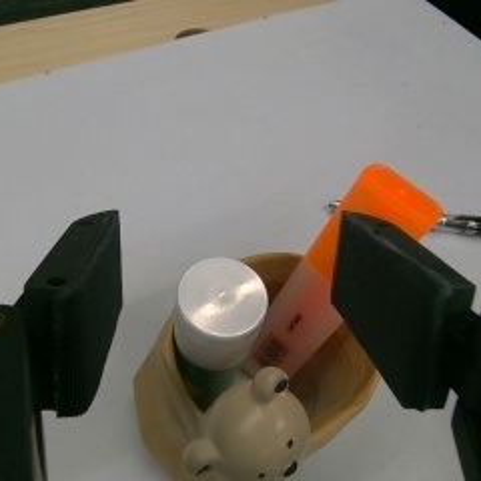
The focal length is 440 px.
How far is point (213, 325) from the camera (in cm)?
11.6
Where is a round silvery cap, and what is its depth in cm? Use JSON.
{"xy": [223, 295], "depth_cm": 12.1}
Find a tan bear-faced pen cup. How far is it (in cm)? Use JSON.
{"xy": [333, 383], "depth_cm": 17.0}
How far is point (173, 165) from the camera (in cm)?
28.4
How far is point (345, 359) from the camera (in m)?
0.163
